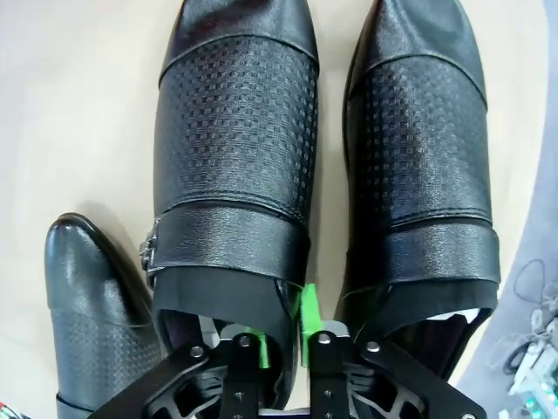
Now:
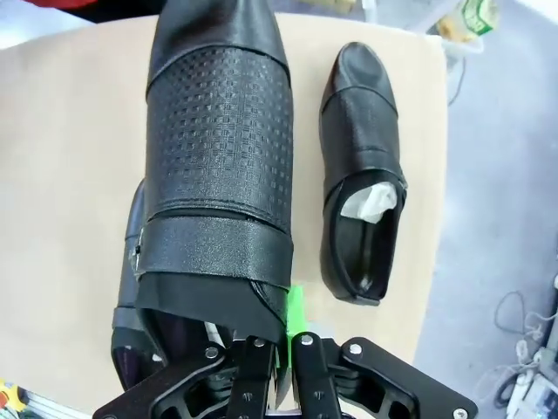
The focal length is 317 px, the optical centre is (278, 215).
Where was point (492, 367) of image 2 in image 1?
[506, 334]
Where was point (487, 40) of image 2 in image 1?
out of view
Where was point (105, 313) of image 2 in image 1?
hidden
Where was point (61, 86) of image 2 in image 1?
out of view
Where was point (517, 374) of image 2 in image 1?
[529, 343]
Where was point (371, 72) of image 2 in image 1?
[447, 24]
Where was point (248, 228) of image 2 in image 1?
moved
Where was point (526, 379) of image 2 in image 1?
[536, 348]
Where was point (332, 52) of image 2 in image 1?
out of view
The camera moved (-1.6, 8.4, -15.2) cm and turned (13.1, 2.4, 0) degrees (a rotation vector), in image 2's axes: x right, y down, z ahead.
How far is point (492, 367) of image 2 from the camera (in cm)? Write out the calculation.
Same point in image 1: (506, 334)
Lens distortion: too large to triangulate
Estimated depth: about 135.0 cm
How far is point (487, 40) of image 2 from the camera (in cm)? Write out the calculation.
Same point in image 1: out of view, so can't triangulate
Estimated depth: about 117.1 cm
